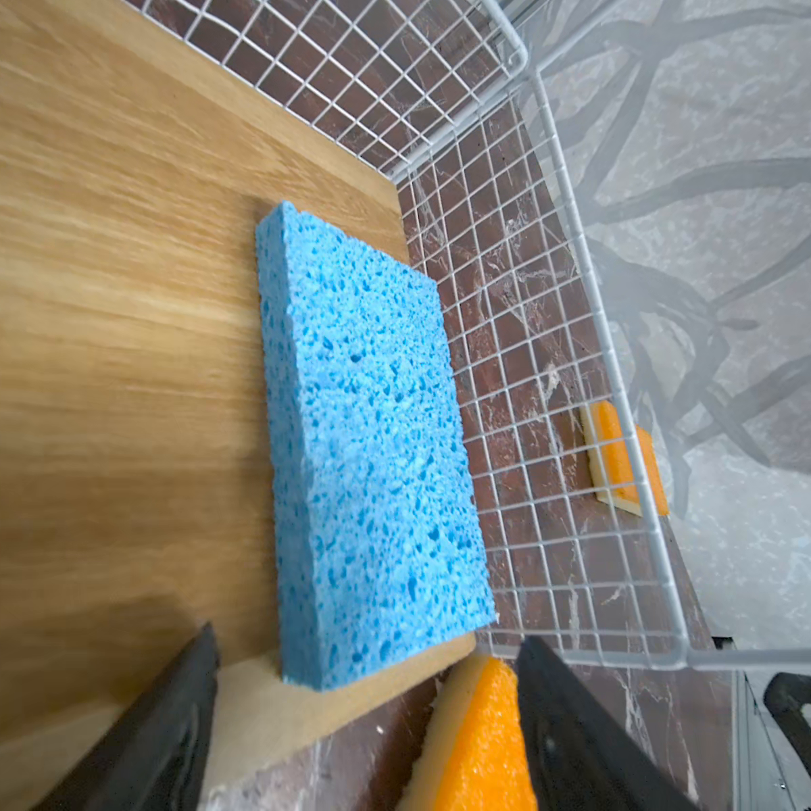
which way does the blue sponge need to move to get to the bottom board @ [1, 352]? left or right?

Left

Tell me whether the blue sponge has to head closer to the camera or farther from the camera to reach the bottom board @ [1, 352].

Closer

